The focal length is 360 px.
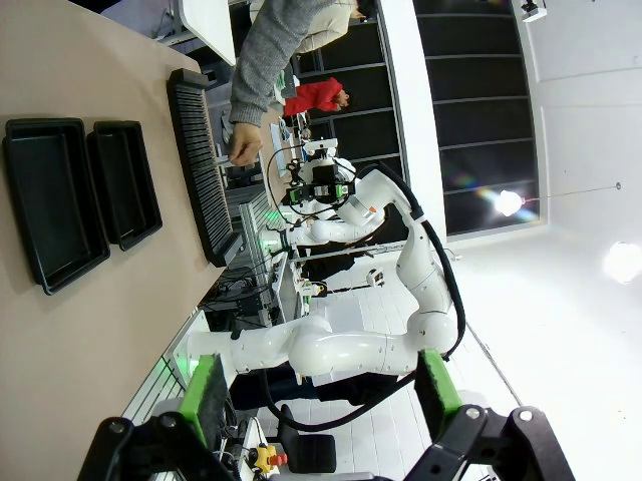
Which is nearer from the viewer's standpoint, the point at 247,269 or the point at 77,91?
the point at 77,91

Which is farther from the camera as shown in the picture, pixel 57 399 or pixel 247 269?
pixel 247 269

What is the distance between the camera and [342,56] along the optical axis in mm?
5220

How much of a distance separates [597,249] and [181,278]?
5.666m

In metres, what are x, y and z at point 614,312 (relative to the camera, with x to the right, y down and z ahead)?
(3.440, 0.785, 3.209)

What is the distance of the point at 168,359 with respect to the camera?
800 mm

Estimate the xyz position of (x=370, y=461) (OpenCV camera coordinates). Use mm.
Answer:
(394, 1746, 2551)

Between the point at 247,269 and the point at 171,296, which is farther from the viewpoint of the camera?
the point at 247,269

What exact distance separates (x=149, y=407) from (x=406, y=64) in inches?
225.64

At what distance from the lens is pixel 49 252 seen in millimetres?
338

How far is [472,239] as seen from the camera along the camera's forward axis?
5760 mm

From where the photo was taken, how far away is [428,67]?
16.851 feet

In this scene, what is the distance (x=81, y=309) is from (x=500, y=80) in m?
6.448

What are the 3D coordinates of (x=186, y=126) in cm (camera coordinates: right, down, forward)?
(-31.0, -27.2, 75.9)

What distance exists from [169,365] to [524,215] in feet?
21.204

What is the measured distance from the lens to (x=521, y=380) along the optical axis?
2.934 metres

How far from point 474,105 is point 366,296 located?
3561 millimetres

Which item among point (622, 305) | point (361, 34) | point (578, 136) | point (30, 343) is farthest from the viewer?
point (361, 34)

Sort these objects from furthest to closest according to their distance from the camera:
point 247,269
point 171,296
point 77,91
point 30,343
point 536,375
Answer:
point 536,375 > point 247,269 > point 171,296 > point 77,91 > point 30,343

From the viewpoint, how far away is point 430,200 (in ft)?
18.841

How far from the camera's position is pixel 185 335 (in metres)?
0.907

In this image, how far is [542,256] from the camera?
15.708ft

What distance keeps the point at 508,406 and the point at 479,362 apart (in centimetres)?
67.5
